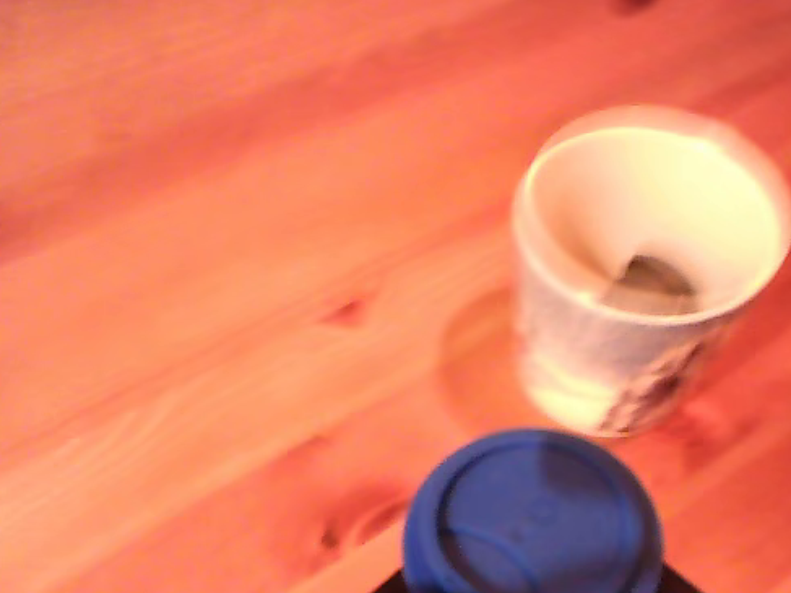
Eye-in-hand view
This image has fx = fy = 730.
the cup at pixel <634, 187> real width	3.1 inches
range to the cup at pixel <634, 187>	10.4 inches
